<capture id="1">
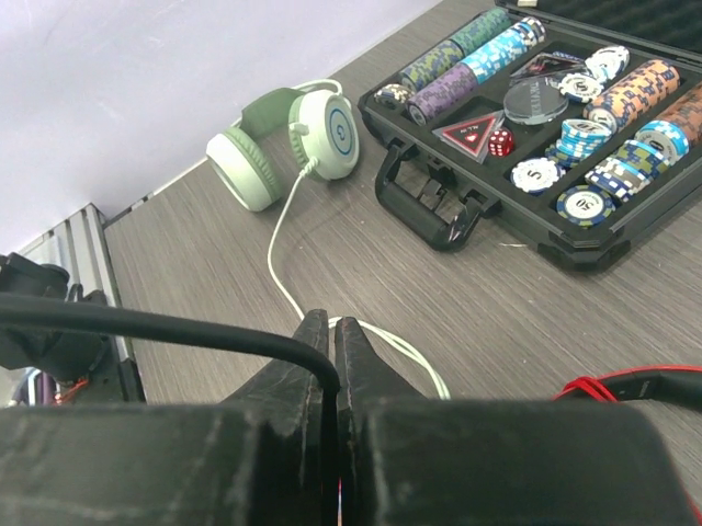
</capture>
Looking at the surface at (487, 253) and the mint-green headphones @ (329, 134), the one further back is the mint-green headphones @ (329, 134).
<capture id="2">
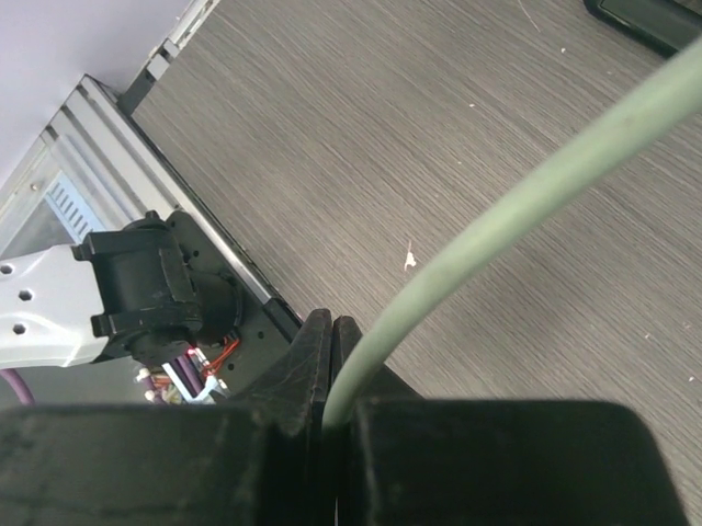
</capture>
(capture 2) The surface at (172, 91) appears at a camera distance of 472 mm.
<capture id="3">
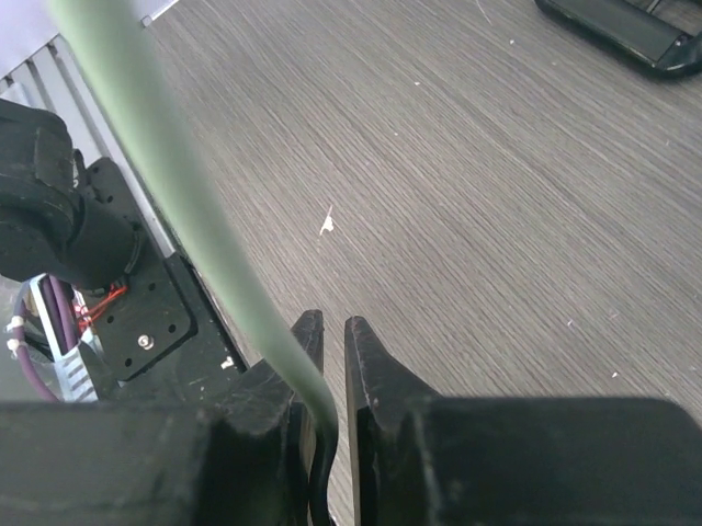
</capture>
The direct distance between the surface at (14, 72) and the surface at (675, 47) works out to 618 mm.
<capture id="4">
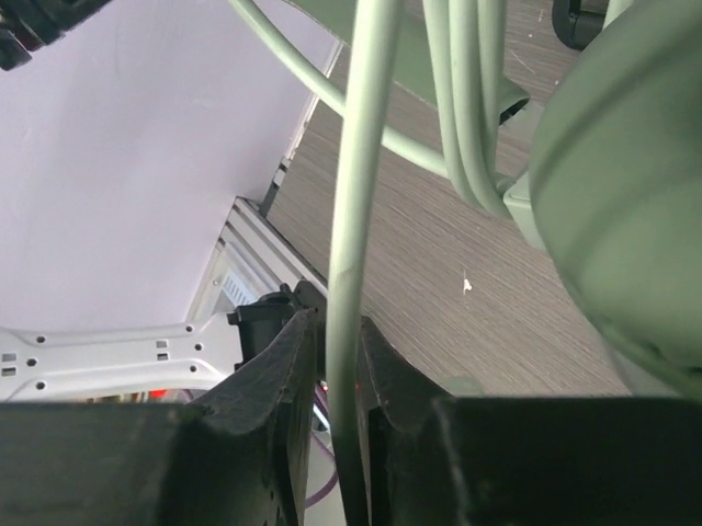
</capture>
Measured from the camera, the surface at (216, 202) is 713 mm away.
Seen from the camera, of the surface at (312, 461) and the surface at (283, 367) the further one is the surface at (312, 461).
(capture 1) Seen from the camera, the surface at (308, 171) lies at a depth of 502 mm.
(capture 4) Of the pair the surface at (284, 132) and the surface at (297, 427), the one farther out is the surface at (284, 132).
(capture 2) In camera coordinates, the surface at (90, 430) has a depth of 33 mm.
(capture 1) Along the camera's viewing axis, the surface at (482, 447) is 33 mm out.
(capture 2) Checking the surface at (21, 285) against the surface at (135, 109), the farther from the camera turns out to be the surface at (135, 109).
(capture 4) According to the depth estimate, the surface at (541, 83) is 413 mm from the camera.
